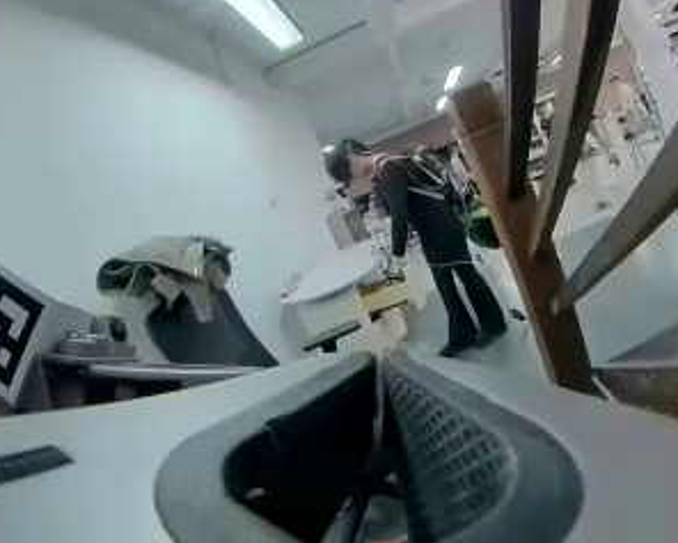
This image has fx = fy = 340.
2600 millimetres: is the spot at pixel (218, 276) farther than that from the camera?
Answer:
No
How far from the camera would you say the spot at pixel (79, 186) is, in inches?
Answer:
40.3 inches
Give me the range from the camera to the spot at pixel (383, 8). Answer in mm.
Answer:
2169 millimetres
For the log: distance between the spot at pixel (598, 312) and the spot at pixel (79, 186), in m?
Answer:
2.472 metres
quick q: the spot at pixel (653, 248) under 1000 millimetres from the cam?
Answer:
No
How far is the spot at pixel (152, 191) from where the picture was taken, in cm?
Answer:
135.3 centimetres
